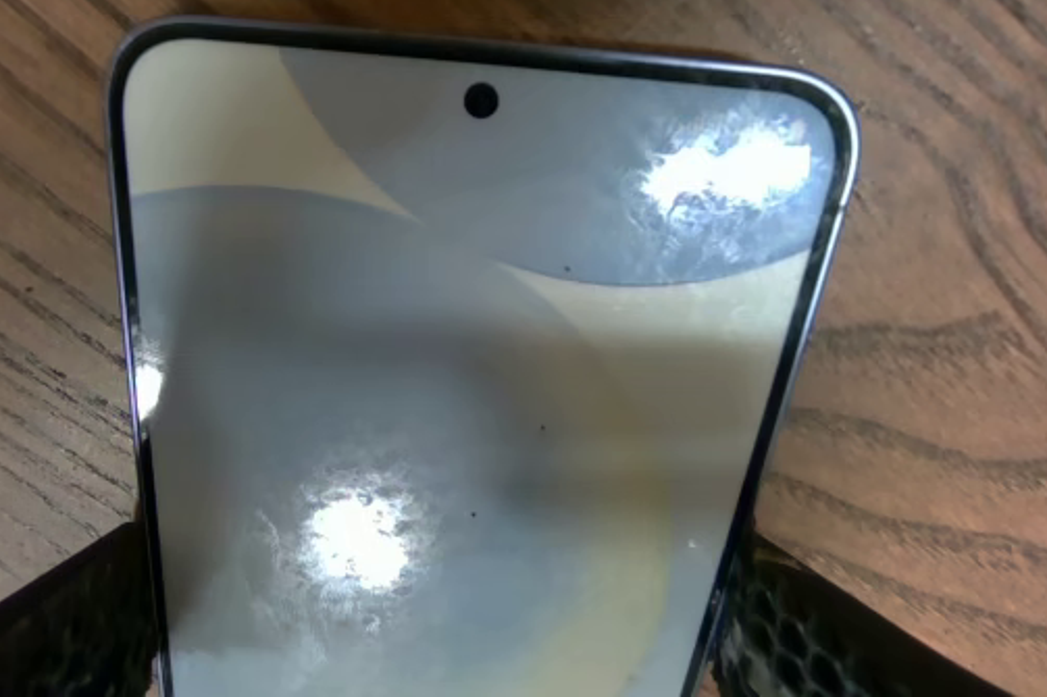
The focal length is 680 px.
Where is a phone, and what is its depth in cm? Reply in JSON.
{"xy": [475, 242], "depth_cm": 7.1}
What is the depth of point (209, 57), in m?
0.067
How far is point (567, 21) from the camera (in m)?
0.071
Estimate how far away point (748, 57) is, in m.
0.072
